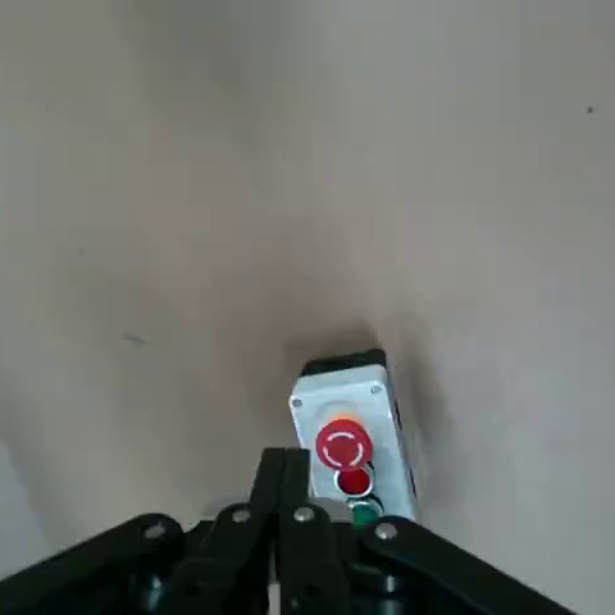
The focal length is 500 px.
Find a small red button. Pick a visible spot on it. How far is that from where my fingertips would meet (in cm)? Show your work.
Where the fingertips would meet: pixel (288, 475), depth ≈ 15.6 cm
Small red button: pixel (342, 442), depth ≈ 34.5 cm
Ahead = object depth − fingertip depth = 34.5 − 15.6 = 18.9 cm
Right of the fingertips ≈ 2.8 cm
Down from the fingertips ≈ 3.8 cm
Distance = √(ahead² + right² + down²) = √(18.9² + 2.8² + 3.8²) = 19.5 cm
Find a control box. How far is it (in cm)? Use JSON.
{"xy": [342, 400], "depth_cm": 35.4}
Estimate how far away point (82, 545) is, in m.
0.099
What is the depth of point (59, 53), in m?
0.375
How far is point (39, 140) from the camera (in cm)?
39.8
